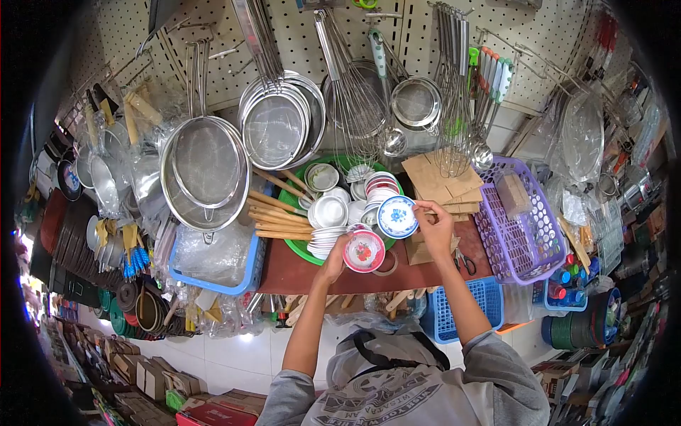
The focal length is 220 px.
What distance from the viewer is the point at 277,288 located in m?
0.612

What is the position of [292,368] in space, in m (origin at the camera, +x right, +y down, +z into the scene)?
(-0.112, 0.303, 0.340)

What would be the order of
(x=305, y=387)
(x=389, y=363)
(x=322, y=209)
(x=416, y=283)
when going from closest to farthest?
1. (x=305, y=387)
2. (x=389, y=363)
3. (x=322, y=209)
4. (x=416, y=283)

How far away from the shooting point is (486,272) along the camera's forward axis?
0.603 m

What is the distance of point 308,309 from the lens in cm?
40.3

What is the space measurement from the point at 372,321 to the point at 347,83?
3.002 ft

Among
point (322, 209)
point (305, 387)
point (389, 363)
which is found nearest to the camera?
point (305, 387)

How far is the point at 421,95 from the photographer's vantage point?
1.251 ft

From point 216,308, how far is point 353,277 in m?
0.725

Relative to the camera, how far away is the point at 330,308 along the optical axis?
1.001 m

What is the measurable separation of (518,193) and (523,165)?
14.1cm

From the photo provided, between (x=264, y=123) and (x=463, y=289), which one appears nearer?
(x=264, y=123)

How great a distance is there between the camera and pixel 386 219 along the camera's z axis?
0.461 m

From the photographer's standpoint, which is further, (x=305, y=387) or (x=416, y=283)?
(x=416, y=283)

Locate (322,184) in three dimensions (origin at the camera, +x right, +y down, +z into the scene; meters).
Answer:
(-0.084, -0.095, 0.678)

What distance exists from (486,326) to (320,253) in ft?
1.376

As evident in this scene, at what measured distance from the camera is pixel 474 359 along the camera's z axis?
283 mm

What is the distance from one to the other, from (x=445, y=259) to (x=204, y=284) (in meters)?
0.578

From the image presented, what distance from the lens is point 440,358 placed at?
0.389m

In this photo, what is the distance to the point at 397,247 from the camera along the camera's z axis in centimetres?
66.1

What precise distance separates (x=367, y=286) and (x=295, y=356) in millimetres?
308

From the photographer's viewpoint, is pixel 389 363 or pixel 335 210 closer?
pixel 389 363

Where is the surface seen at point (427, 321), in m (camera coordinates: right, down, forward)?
(0.378, 0.515, 0.922)
